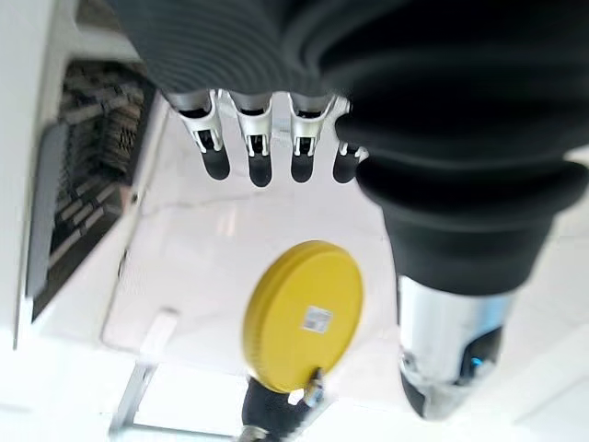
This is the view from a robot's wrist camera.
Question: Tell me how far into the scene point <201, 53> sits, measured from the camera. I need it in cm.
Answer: 6.0 cm.

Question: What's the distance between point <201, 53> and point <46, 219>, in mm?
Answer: 279 mm.

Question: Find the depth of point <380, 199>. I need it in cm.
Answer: 6.3 cm.

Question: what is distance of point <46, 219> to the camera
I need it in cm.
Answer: 25.2 cm.

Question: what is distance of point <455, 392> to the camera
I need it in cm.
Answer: 7.8 cm.

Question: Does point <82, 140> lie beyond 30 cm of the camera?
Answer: Yes.

